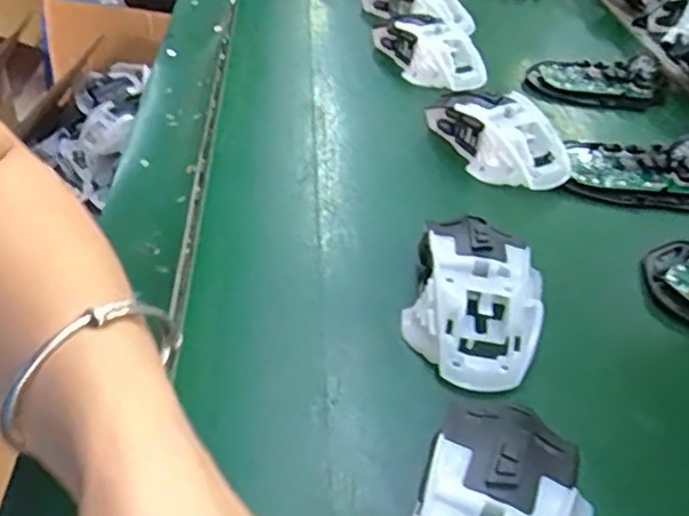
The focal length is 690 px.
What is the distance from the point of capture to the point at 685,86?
1.934 ft

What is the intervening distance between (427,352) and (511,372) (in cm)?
4.0

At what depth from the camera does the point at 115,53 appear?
105.8cm

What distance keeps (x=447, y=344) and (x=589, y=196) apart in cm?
18.6

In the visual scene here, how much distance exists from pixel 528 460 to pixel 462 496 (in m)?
0.034

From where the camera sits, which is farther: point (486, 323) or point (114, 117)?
point (114, 117)

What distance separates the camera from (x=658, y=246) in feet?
1.360

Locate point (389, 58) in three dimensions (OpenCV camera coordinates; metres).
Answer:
(0.039, -0.172, 0.592)

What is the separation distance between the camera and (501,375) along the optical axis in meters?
0.317

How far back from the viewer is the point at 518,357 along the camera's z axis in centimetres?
32.3

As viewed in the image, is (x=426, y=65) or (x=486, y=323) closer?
(x=486, y=323)

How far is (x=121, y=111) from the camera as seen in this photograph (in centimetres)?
95.4

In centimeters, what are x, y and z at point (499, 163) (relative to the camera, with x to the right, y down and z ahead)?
(10.1, -6.1, 44.7)

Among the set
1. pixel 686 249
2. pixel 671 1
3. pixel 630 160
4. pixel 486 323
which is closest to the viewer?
pixel 486 323

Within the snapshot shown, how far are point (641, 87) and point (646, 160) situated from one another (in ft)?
0.428

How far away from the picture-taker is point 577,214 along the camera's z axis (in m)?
0.443

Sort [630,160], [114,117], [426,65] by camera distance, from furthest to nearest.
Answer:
[114,117]
[426,65]
[630,160]

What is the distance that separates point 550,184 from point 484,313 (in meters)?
0.150

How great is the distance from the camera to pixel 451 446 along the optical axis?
258mm

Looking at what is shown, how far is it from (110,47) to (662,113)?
0.822 metres

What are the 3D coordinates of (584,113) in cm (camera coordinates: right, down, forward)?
(19.1, -11.5, 54.4)

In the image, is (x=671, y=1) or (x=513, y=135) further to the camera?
(x=671, y=1)

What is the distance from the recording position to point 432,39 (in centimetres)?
55.5
